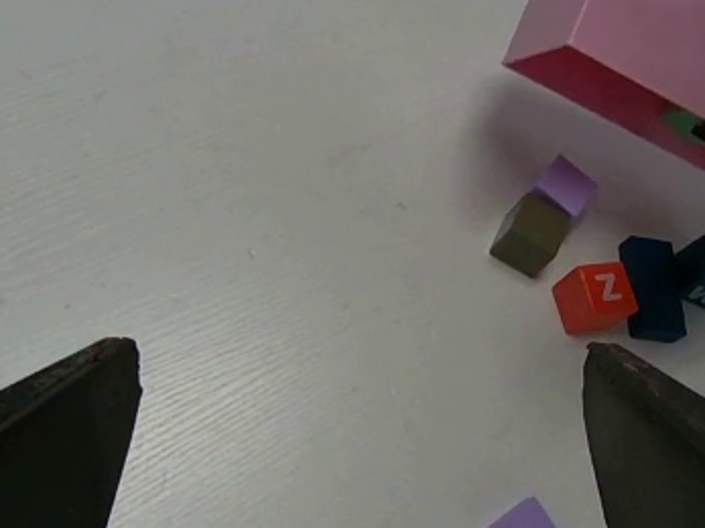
**Suppose the fingers open to 0.092 m. Is the red block at (592, 297) narrow enough to slip between them?
A: No B: Yes**
B: Yes

**which way does the blue block at (647, 256) need to move to get to the green block at (529, 240)? left or right?
A: left B: right**
A: left

**Fingers open to 0.08 m. Is the green block at (529, 240) narrow enough for them?
A: No B: Yes**
B: Yes

